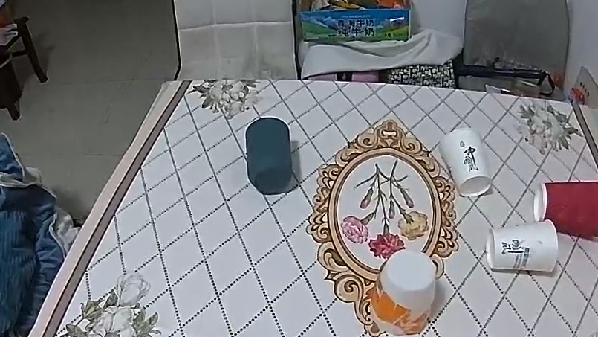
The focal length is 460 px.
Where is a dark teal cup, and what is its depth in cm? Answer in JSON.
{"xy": [268, 155], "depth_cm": 68.1}
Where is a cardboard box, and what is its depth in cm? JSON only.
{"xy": [356, 10], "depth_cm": 130.6}
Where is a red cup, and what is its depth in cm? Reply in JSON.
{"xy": [576, 207], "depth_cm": 58.2}
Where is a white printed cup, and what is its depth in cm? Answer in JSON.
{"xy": [521, 248], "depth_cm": 55.0}
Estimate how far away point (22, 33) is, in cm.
218.0
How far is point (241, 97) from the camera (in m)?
0.889
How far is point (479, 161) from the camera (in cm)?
65.7
